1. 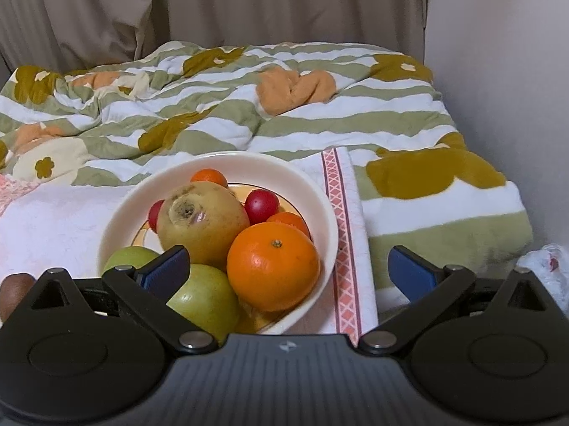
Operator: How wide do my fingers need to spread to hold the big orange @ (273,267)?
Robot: 56 millimeters.
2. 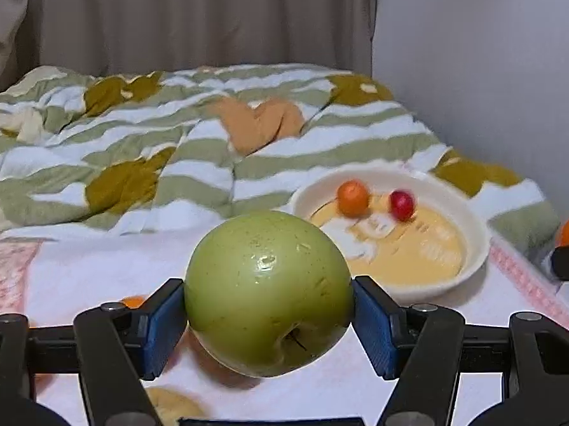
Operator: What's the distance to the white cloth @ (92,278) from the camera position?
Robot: 413 millimeters.
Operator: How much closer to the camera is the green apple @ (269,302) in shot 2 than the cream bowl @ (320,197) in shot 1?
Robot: 126 millimeters.
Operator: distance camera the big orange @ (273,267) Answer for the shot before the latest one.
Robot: 176 millimeters.
